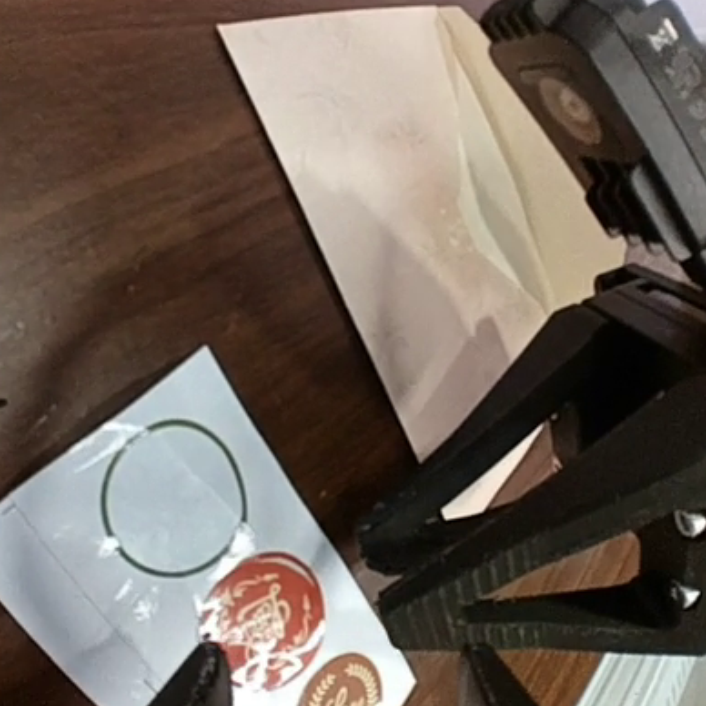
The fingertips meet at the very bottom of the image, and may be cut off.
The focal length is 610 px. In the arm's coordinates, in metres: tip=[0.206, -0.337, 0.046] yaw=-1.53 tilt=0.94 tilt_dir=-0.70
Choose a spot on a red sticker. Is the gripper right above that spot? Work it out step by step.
Red sticker: at (264, 619)
Where the gripper would land: (217, 627)
Offset right in the image ≈ 0.013 m
Offset up in the image ≈ 0.000 m
Image right, in the arm's axes = (cos(yaw), sin(yaw)) = (cos(-1.53), sin(-1.53)) = (0.041, -0.999)
Image up, in the arm's axes = (-sin(yaw), cos(yaw)) = (0.999, 0.041)
Move = offset right × image right + offset up × image up = 0.013 × (0.041, -0.999) + 0.000 × (0.999, 0.041) = (0.001, -0.013) m
Goal = tip + move = (0.206, -0.337) + (0.001, -0.013) = (0.207, -0.350) m
Length of the move = √(0.001² + (-0.013)²) = 0.013 m
Lined up (within 0.02 m)? 0.013 < 0.02, so yes
